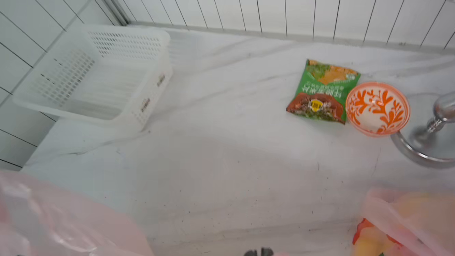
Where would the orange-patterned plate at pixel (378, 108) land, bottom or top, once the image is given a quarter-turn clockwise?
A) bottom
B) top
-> A)
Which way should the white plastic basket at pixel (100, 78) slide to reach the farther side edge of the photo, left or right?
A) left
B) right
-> B)
